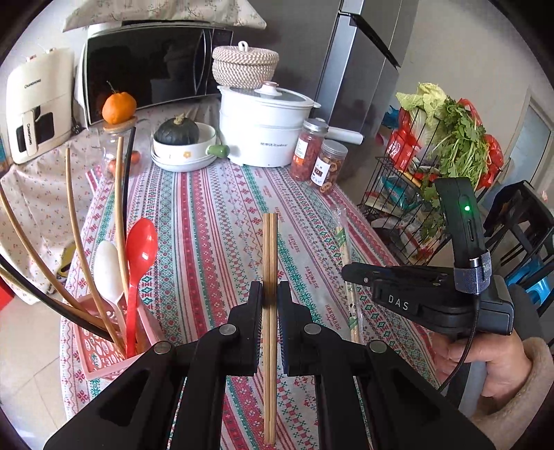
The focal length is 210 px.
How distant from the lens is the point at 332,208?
457 mm

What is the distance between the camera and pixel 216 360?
60 mm

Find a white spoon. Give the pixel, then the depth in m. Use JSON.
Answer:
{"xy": [107, 270], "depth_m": 0.134}

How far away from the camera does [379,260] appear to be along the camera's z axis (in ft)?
1.196

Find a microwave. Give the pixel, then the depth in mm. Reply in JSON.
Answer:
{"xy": [149, 69], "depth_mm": 370}

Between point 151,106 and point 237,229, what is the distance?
1.588 ft

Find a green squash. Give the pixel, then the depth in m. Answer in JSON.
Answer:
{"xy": [176, 131], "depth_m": 0.389}

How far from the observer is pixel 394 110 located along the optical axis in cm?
201.7

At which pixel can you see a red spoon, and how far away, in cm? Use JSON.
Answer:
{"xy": [140, 249], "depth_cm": 13.9}

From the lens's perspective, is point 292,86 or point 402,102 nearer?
point 402,102

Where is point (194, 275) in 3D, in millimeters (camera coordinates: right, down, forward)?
(-109, 59, 288)

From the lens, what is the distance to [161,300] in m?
0.249

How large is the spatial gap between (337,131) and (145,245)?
590 millimetres

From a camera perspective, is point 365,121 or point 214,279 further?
point 365,121

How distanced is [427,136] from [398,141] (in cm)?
9.7

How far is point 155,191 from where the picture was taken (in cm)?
38.9

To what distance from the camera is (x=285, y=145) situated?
0.466 m

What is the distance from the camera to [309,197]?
471 mm

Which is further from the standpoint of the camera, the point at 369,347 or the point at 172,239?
the point at 172,239

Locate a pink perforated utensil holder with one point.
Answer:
[103,350]

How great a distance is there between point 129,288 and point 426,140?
0.600m

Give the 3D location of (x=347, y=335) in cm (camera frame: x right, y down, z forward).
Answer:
(10.7, 14.2, 25.8)

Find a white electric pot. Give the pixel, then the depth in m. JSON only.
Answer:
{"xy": [262, 127], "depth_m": 0.419}
